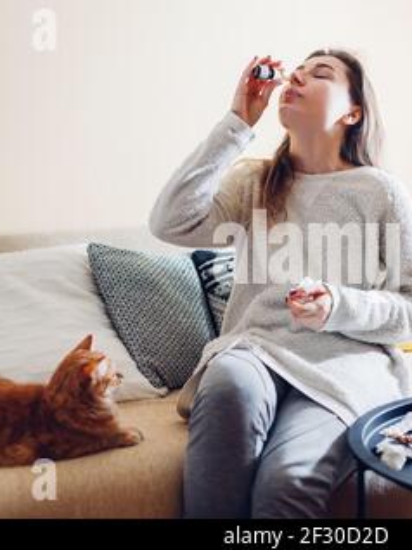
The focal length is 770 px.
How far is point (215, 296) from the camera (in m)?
1.838
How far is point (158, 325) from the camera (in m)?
1.711
